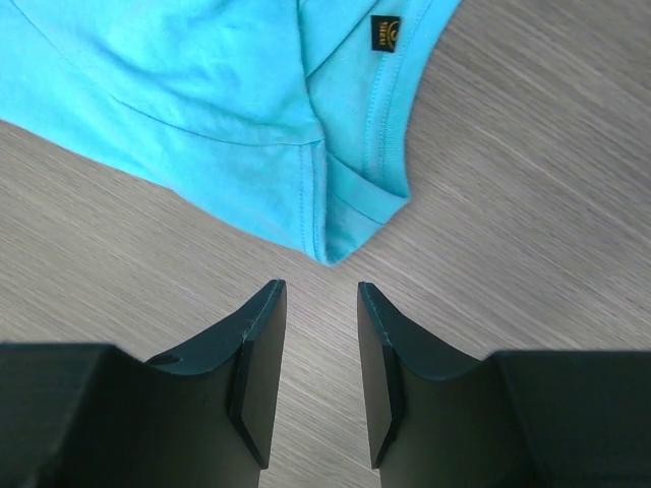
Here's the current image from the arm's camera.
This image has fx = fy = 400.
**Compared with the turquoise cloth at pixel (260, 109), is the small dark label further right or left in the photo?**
right

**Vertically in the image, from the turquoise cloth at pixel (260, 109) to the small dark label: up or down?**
up

